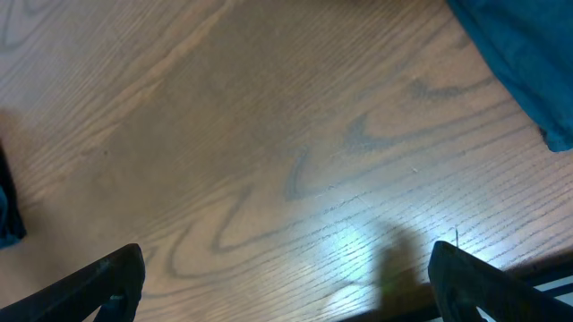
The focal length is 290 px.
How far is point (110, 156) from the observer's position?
17.23 inches

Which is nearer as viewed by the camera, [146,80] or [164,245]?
[146,80]

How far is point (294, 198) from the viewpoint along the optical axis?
0.339m

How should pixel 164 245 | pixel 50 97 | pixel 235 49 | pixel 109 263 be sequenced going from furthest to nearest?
pixel 50 97 > pixel 164 245 > pixel 235 49 > pixel 109 263

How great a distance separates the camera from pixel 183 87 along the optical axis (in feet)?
1.218

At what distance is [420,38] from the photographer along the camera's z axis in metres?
0.267

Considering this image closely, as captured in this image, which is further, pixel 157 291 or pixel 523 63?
pixel 157 291

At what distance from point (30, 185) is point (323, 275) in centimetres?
54.6

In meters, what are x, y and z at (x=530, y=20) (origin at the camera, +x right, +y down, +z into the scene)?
(0.199, -0.113, 0.233)

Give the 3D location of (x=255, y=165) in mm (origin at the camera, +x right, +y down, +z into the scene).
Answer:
(-34, 8, 350)

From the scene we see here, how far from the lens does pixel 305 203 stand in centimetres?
33.4

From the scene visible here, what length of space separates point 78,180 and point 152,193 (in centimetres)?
16.0

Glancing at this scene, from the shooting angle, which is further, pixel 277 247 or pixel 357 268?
pixel 277 247

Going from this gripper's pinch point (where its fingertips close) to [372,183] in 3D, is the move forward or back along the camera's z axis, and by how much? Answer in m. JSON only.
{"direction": "forward", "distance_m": 0.210}

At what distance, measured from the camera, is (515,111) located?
250 mm

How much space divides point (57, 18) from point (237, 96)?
12.95 inches

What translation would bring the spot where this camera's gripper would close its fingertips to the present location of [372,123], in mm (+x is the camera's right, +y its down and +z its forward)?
(90, -71, 200)

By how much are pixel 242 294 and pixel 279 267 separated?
7.5 cm

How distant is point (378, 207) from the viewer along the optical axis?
30.5 centimetres

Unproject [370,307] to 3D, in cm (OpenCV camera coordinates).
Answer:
(9.8, 16.7, 32.6)

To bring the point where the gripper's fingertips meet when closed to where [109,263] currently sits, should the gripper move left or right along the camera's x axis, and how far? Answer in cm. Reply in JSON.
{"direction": "left", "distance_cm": 4.7}

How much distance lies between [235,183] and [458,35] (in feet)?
0.920

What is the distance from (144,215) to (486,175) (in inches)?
17.02

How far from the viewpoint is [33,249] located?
1.811 feet

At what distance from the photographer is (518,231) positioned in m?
0.263

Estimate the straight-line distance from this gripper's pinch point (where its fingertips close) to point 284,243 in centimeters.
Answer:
26.7

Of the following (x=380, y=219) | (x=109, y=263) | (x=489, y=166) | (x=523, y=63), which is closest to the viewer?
(x=109, y=263)
